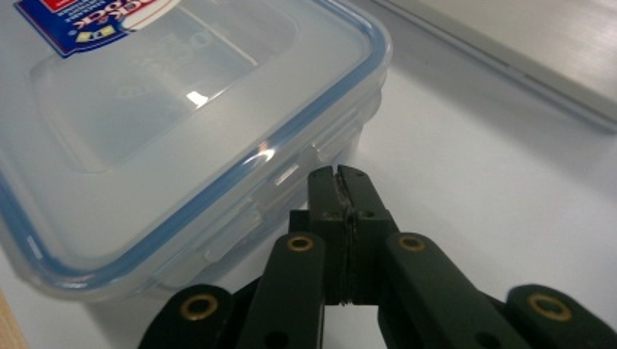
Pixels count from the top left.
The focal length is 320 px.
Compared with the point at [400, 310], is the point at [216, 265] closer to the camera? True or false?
False.
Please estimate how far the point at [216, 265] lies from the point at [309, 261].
About 8.3 cm.
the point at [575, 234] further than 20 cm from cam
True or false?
False.
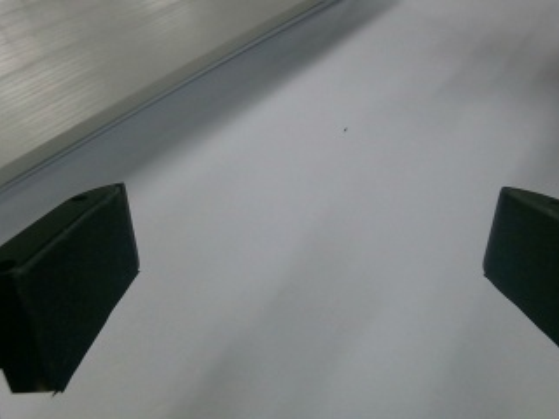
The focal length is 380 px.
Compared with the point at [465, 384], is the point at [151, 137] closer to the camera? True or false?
False.
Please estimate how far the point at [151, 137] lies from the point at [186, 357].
About 13.0 cm.
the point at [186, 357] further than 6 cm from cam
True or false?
True.
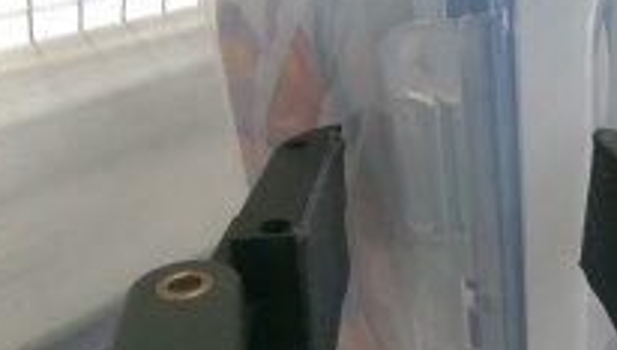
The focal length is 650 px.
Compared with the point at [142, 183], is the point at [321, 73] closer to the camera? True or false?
True.
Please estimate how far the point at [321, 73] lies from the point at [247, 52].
About 2.9 cm.
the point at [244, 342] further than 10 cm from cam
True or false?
False.
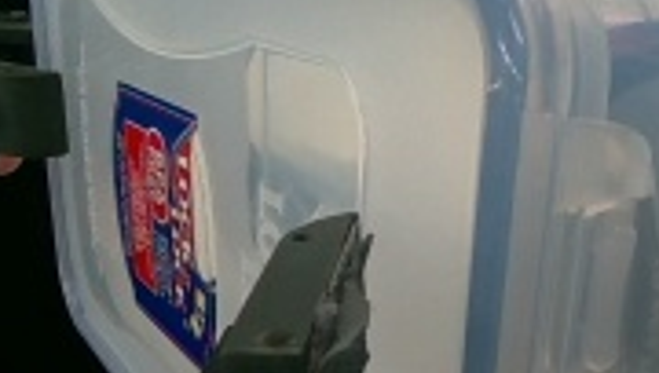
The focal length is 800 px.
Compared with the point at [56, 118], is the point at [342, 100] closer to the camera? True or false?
True.
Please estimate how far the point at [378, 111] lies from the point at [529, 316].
About 3.3 cm.
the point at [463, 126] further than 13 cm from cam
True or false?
False.
